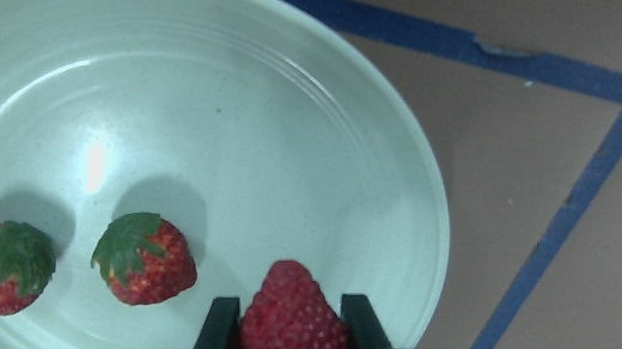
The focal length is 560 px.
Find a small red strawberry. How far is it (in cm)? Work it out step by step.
Pixel: (145, 261)
Opposite edges: (114, 220), (173, 295)
Size in pixels = sqrt((173 - 114)^2 + (295 - 220)^2) = 95 px
Physical size: about 3.2 cm
Distance = focal length * physical size / size in pixels = 560 * 3.2 / 95 = 18.9 cm
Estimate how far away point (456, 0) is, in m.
0.167
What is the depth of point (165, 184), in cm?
19.3
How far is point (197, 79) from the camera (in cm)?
17.2
